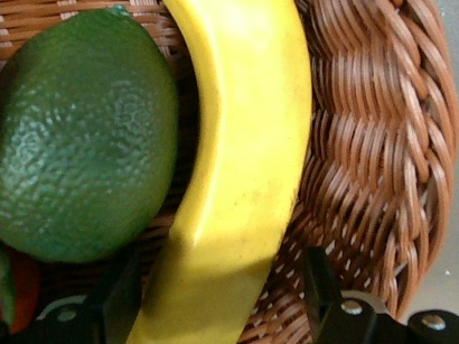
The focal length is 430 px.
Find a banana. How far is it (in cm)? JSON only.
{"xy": [239, 96], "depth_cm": 13.4}
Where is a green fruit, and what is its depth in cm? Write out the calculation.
Pixel: (75, 137)
Opposite edges: (75, 16), (75, 262)
Size in the image = 262 − 16 = 246 px
True size ≈ 7.6 cm
Depth = focal length × true size ÷ size in the image = 430 × 7.6 ÷ 246 = 13.3 cm
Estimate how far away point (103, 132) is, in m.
0.12
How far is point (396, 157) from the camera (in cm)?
12.9
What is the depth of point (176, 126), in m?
0.14
